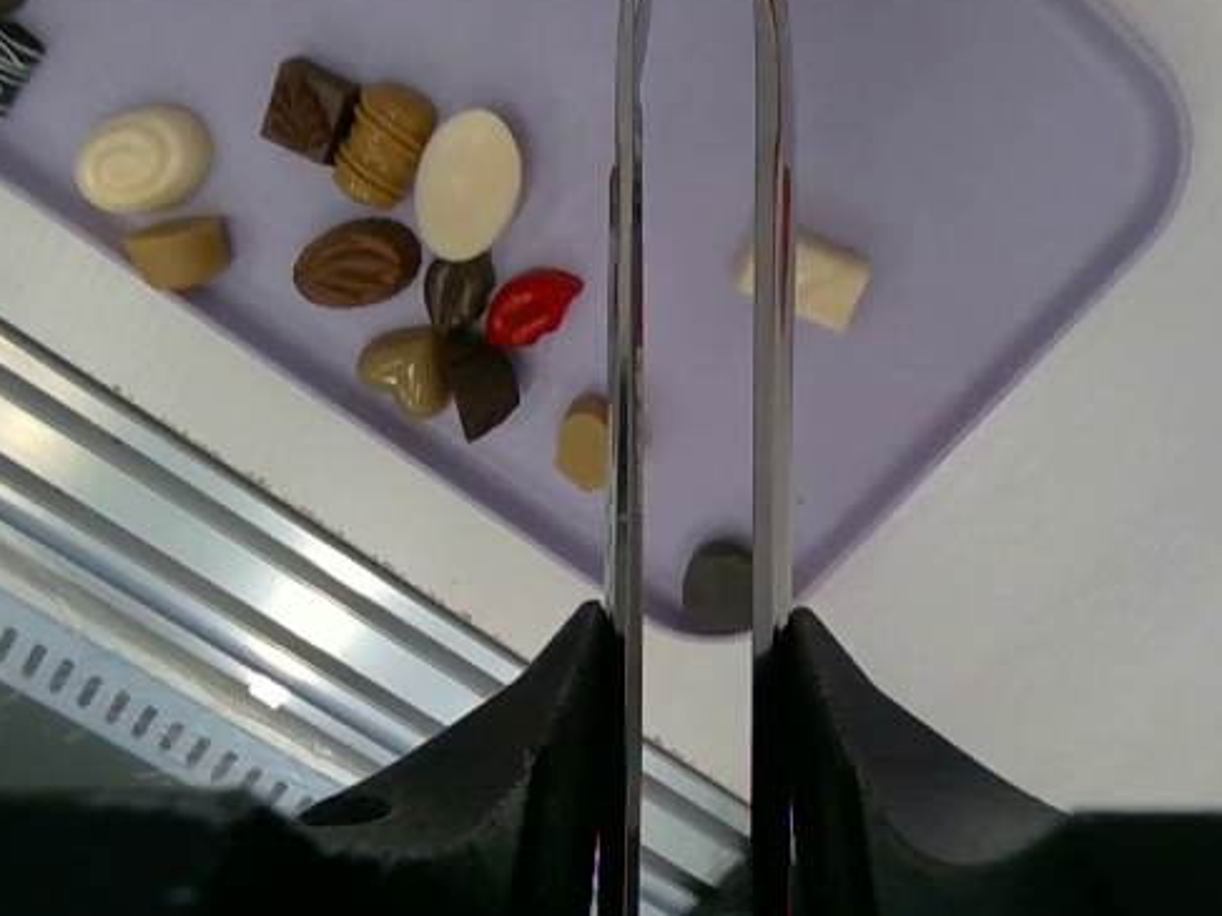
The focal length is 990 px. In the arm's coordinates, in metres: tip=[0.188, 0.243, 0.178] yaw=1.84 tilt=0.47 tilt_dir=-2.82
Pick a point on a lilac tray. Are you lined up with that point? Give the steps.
Lilac tray: pixel (994, 139)
Going straight down, the gripper lands at: (722, 350)
Error right in the image ≈ 0.074 m
Error up in the image ≈ 0.062 m
Image right, in the arm's axes = (cos(yaw), sin(yaw)) = (cos(1.84), sin(1.84)) = (-0.266, 0.964)
Image up, in the arm's axes = (-sin(yaw), cos(yaw)) = (-0.964, -0.266)
Move = error right * image right + error up * image up = 0.074 * (-0.266, 0.964) + 0.062 * (-0.964, -0.266) = (-0.079, 0.055) m
Goal = tip + move = (0.188, 0.243) + (-0.079, 0.055) = (0.109, 0.298) m
Distance to move = sqrt((-0.079)^2 + 0.055^2) = 0.096 m
Lined up (within 0.02 m)? 0.096 >= 0.02, so no
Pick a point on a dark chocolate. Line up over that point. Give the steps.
Dark chocolate: pixel (716, 593)
Going straight down, the gripper lands at: (722, 350)
Error right in the image ≈ -0.002 m
Error up in the image ≈ -0.077 m
Image right, in the arm's axes = (cos(yaw), sin(yaw)) = (cos(1.84), sin(1.84)) = (-0.266, 0.964)
Image up, in the arm's axes = (-sin(yaw), cos(yaw)) = (-0.964, -0.266)
Move = error right * image right + error up * image up = -0.002 * (-0.266, 0.964) + (-0.077) * (-0.964, -0.266) = (0.075, 0.019) m
Goal = tip + move = (0.188, 0.243) + (0.075, 0.019) = (0.263, 0.262) m
Distance to move = sqrt(0.075^2 + 0.019^2) = 0.077 m
Lined up before moving (within 0.02 m)? 0.077 >= 0.02, so no
